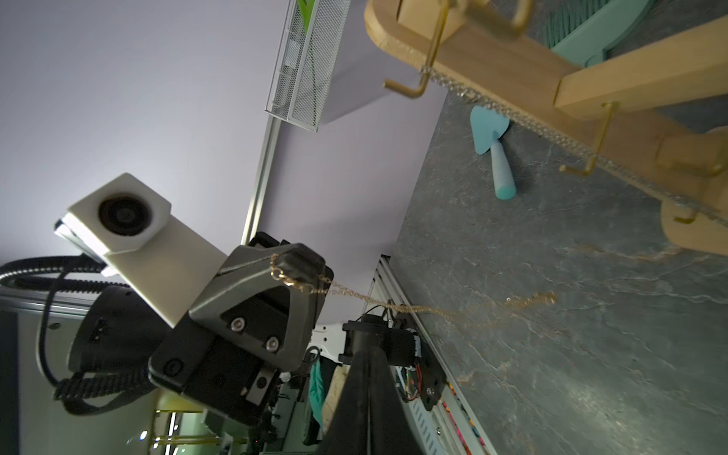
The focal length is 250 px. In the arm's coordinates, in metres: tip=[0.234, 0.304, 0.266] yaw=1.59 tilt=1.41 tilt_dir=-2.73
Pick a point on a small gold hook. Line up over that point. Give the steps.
Small gold hook: pixel (605, 127)
Where the gripper would land: (722, 405)
Offset right in the image ≈ 0.080 m, after correcting for the viewing angle (in raw pixels, the point is left of the landing spot)
Offset up in the image ≈ 0.085 m
Image right, in the arm's axes = (cos(yaw), sin(yaw)) = (cos(1.59), sin(1.59)) = (-0.019, 1.000)
Image up, in the arm's axes = (-sin(yaw), cos(yaw)) = (-1.000, -0.019)
Move = offset right × image right + offset up × image up = 0.080 × (-0.019, 1.000) + 0.085 × (-1.000, -0.019) = (-0.087, 0.078) m
Target = tip + move = (0.234, 0.304) + (-0.087, 0.078) = (0.147, 0.382) m
Length of the move = √((-0.087)² + 0.078²) = 0.117 m
Lined up to begin with (within 0.02 m)? 0.117 ≥ 0.02, so no
